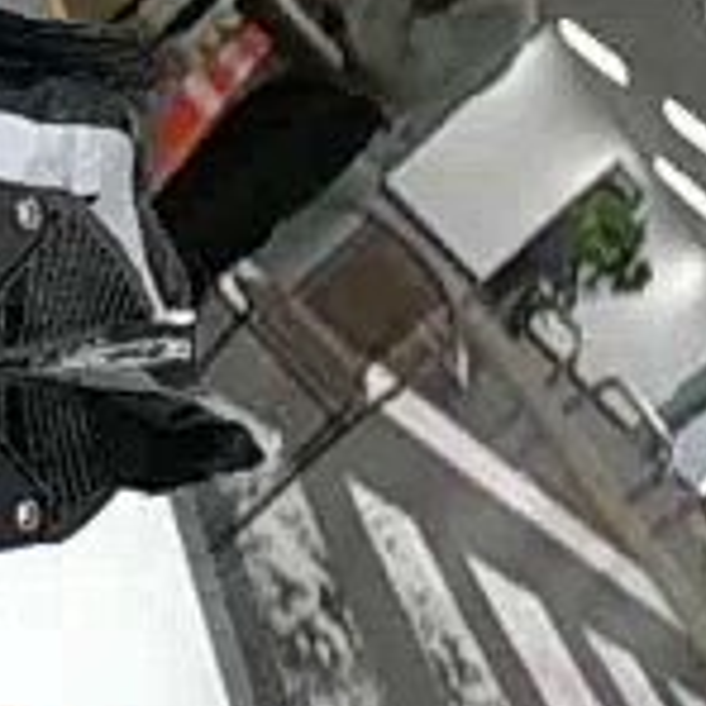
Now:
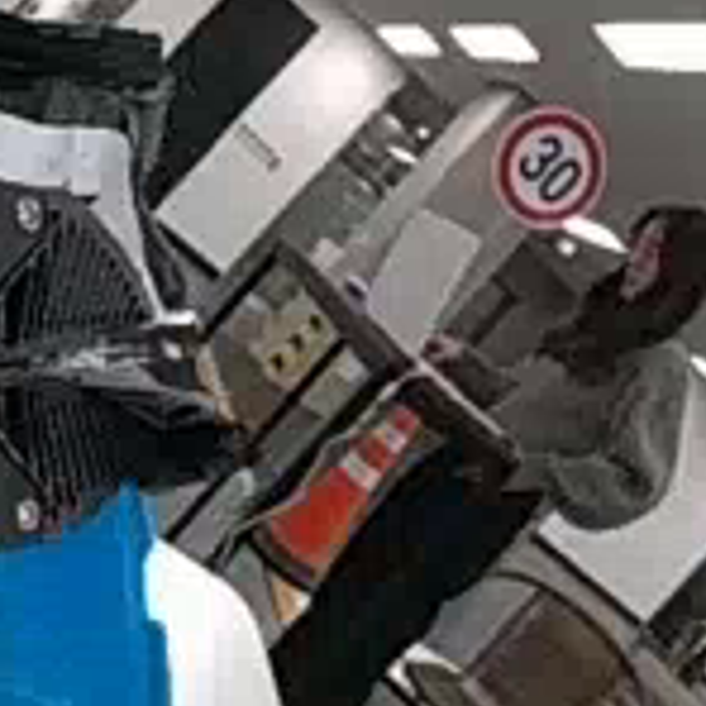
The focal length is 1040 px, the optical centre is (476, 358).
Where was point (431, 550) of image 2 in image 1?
[265, 169]
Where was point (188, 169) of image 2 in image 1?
out of view
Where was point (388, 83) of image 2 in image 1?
out of view
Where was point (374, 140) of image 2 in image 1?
out of view
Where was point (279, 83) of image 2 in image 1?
out of view
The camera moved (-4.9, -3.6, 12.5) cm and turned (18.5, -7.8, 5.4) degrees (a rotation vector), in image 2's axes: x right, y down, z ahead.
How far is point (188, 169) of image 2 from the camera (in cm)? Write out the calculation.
Same point in image 1: out of view, so can't triangulate
Depth by eye ≈ 644.8 cm
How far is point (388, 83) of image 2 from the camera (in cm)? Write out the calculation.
Same point in image 1: out of view, so can't triangulate
Depth by eye ≈ 662.4 cm
